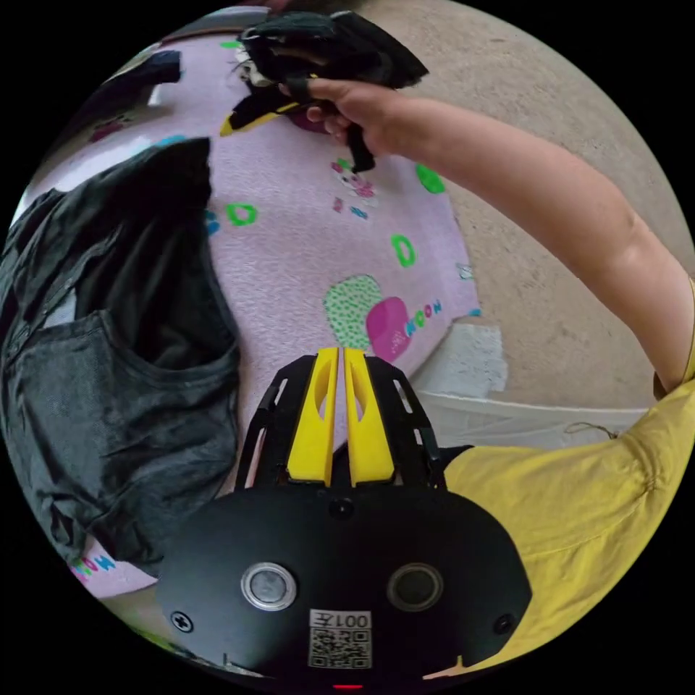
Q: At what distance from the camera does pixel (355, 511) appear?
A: 4.5cm.
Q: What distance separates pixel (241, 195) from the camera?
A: 16.5cm.
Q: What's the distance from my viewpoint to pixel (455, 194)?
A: 43.5cm.
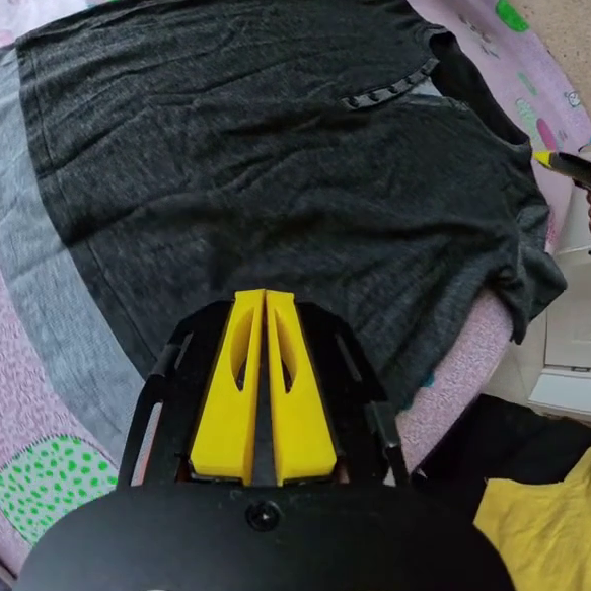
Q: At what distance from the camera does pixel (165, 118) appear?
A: 17.1cm.
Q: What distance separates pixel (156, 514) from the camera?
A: 4.2cm.
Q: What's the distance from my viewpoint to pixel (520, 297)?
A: 25.6cm.
